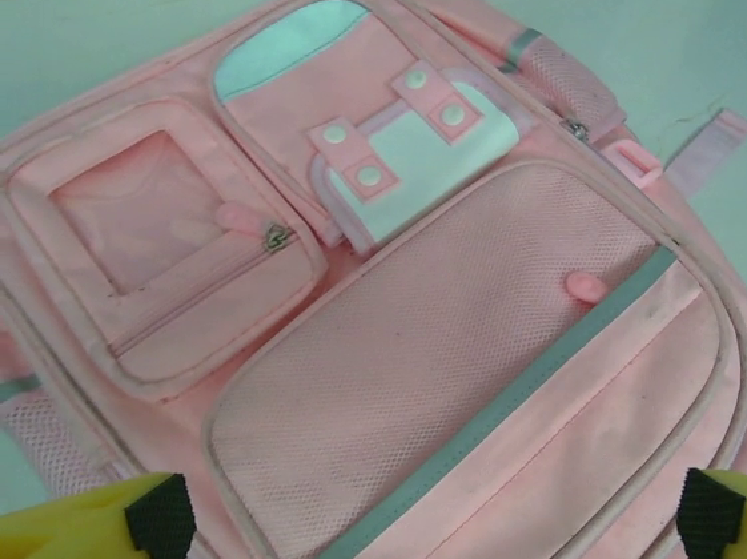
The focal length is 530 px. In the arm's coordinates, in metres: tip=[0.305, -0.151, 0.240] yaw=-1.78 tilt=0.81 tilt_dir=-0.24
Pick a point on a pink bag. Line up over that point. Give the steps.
Pink bag: at (519, 403)
Going straight down, the gripper lands at: (425, 499)
Gap right in the picture ≈ 0.038 m
Gap up in the picture ≈ 0.036 m
Picture right, in the arm's axes = (cos(yaw), sin(yaw)) = (cos(-1.78), sin(-1.78)) = (-0.208, -0.978)
Picture up, in the arm's axes = (-sin(yaw), cos(yaw)) = (0.978, -0.208)
Move = gap right · picture right + gap up · picture up = 0.038 · (-0.208, -0.978) + 0.036 · (0.978, -0.208) = (0.027, -0.045) m
Target = tip + move = (0.305, -0.151) + (0.027, -0.045) = (0.332, -0.196) m
Distance to move = √(0.027² + (-0.045)²) = 0.052 m
Lined up before the move (within 0.02 m)? 0.052 ≥ 0.02, so no
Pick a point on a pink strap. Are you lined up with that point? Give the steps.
Pink strap: at (721, 137)
Going straight down, the gripper lands at: (425, 499)
Gap right in the picture ≈ 0.221 m
Gap up in the picture ≈ 0.248 m
Picture right, in the arm's axes = (cos(yaw), sin(yaw)) = (cos(-1.78), sin(-1.78)) = (-0.208, -0.978)
Picture up, in the arm's axes = (-sin(yaw), cos(yaw)) = (0.978, -0.208)
Move = gap right · picture right + gap up · picture up = 0.221 · (-0.208, -0.978) + 0.248 · (0.978, -0.208) = (0.197, -0.268) m
Target = tip + move = (0.305, -0.151) + (0.197, -0.268) = (0.502, -0.419) m
Distance to move = √(0.197² + (-0.268)²) = 0.333 m
Lined up (within 0.02 m)? 0.333 ≥ 0.02, so no
